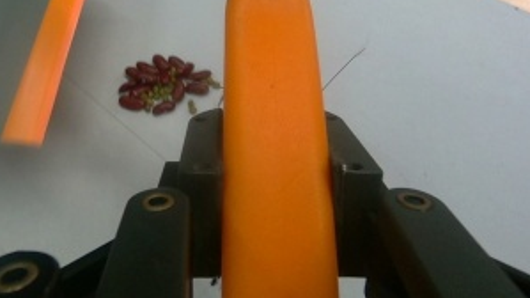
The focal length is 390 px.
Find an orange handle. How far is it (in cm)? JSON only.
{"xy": [279, 274], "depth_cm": 7.2}
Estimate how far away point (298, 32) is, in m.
0.100
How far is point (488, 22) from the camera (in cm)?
31.1
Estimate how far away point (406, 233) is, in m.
0.062
